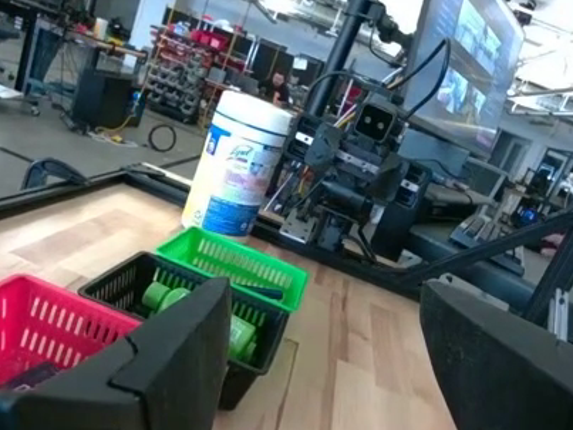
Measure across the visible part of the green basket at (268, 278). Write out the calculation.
True span ≈ 16.8 cm
Opposite edges: (173, 237), (303, 294)
Span in pixels = √((303 − 173)² + (294 − 237)²) = 142 px
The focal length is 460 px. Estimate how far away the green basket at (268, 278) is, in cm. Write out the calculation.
Depth = focal length × true span ÷ span in pixels = 460 × 16.8 ÷ 142 = 54.4 cm
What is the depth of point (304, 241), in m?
0.804
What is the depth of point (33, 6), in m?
3.701
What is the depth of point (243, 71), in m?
4.697
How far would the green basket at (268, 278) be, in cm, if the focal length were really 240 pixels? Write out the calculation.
Depth = focal length × true span ÷ span in pixels = 240 × 16.8 ÷ 142 = 28.4 cm
